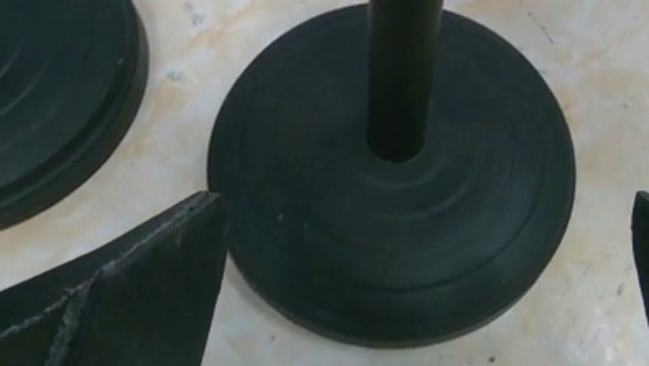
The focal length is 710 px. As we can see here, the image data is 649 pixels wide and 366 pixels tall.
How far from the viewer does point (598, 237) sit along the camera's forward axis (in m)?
0.21

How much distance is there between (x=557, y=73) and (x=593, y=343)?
0.302ft

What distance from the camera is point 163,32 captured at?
0.822 feet

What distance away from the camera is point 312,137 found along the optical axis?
210 mm

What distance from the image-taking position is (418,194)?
202 mm

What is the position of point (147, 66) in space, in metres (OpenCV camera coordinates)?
(-0.058, -0.039, 0.245)

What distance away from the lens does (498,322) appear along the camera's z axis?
204 mm

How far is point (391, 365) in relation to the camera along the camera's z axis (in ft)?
0.66

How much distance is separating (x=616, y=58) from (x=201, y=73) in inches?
5.67

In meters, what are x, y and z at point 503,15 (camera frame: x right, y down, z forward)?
(0.065, -0.060, 0.247)

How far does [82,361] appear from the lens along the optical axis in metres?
0.10

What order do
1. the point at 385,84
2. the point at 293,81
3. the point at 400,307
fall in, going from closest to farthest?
the point at 385,84 < the point at 400,307 < the point at 293,81

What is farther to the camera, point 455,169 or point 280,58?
point 280,58

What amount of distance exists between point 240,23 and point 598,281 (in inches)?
5.78

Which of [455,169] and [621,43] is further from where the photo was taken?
[621,43]

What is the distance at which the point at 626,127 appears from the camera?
22.7 centimetres

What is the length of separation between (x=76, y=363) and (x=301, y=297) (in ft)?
0.36

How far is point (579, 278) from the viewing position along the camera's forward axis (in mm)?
208

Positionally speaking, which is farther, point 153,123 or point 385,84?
point 153,123

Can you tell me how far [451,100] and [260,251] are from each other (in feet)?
0.23

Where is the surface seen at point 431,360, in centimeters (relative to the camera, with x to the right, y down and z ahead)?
(3.0, 5.0, 20.2)

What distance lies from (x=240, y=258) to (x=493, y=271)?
7.1 centimetres

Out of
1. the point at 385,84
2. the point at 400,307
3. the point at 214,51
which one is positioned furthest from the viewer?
the point at 214,51
